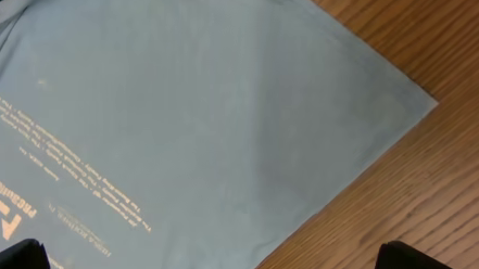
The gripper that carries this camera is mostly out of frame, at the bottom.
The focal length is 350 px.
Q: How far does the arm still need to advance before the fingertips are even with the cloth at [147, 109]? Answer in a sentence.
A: Depth-wise, along the approach, the cloth at [147, 109] lies in front of the fingers by 9.3 inches.
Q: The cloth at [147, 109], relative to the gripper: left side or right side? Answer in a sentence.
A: With respect to the fingers, the cloth at [147, 109] is located on the left.
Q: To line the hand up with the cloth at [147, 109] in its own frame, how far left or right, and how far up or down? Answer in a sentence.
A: The alignment correction needed for the cloth at [147, 109] in the gripper's frame is 2.4 inches left and 1.9 inches down.
